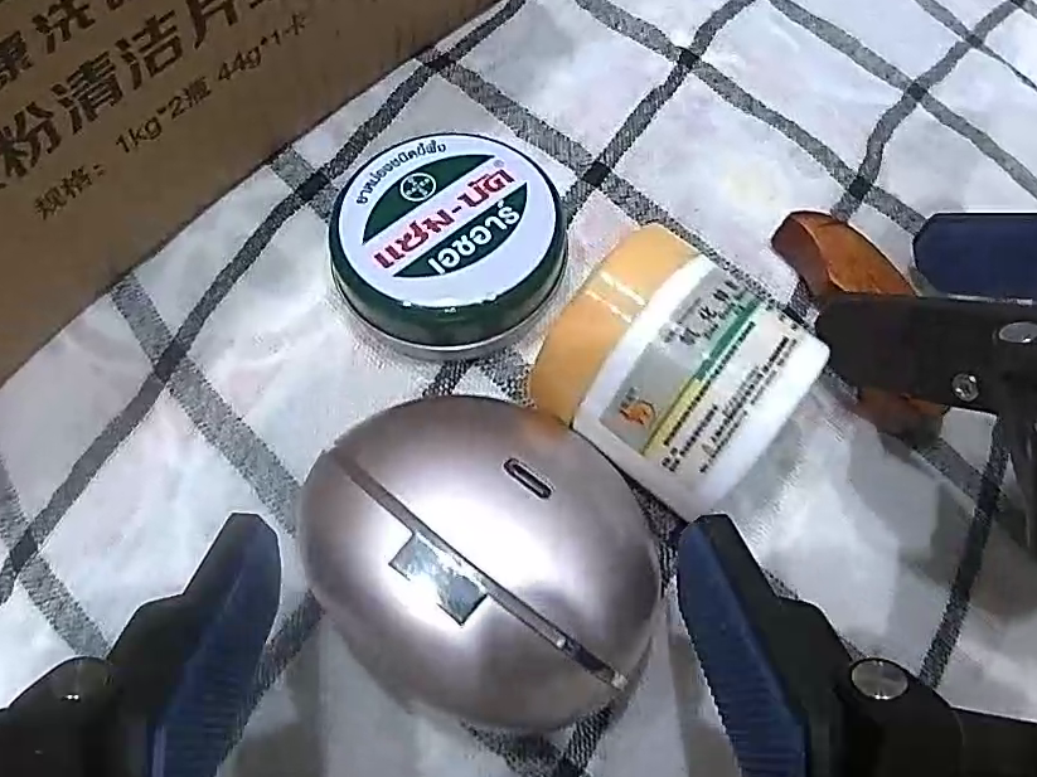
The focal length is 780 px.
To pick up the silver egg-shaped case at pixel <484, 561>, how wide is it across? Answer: That'd be about 5.1 cm.
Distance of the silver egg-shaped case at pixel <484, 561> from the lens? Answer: Its depth is about 11.0 cm.
